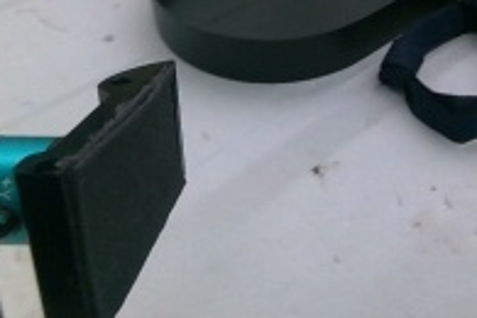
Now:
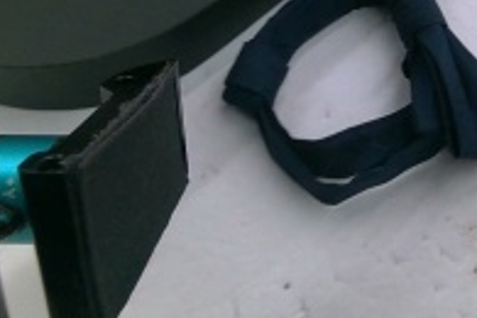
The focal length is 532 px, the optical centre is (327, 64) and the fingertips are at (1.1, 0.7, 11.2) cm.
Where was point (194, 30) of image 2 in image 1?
[351, 39]
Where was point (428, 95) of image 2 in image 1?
out of view
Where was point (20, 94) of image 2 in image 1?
[234, 71]
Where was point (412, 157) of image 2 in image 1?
out of view
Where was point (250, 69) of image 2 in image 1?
[400, 51]
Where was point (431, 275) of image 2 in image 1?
out of view
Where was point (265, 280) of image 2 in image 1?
[417, 184]
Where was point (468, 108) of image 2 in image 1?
out of view
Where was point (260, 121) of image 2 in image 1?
[407, 90]
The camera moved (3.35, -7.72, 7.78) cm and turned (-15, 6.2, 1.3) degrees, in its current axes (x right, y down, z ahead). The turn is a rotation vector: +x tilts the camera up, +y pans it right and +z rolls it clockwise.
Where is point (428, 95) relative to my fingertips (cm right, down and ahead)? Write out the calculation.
In image 1: out of view, so can't triangulate
Estimated depth ≈ 18.0 cm
Right of the camera = (x - centre x) · depth / focal length = (428 - 327) · 18.0 / 532 = 3.4 cm
Down from the camera = (y - centre y) · depth / focal length = (95 - 64) · 18.0 / 532 = 1.0 cm
From the fingertips = (right, down, depth) - fingertips = (3.4, 1.0, 18.0) - (1.1, 0.7, 11.2) = (2.3, 0.3, 6.8) cm
Between the fingers? no
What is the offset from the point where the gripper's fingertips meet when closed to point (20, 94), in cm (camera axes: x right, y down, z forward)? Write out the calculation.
In image 1: (234, 71)
Lens distortion: small
Corrected for the turn = (234, 71) rotated by (15, -6.2, -1.3) degrees = (168, -70)
Shift in y = -70 - 94 = -164 px
Pixels from centre = -70 - 64 = -134 px
Depth = (focal length · move down - pixels from centre · move ahead) / shift = (532 · (-7.72) - (-134) · 7.78) / (-164) = (-4107.04 - (-1042.52)) / (-164) = -3064.52 / (-164) = 18.7 cm
Right of the camera = (x - centre x) · depth / focal length = (20 - 327) · 18.7 / 532 = -10.8 cm
Down from the camera = (y - centre y) · depth / focal length = (94 - 64) · 18.7 / 532 = 1.1 cm
From the fingertips = (right, down, depth) - fingertips = (-10.8, 1.1, 18.7) - (1.1, 0.7, 11.2) = (-11.9, 0.4, 7.5) cm
Between the fingers? no
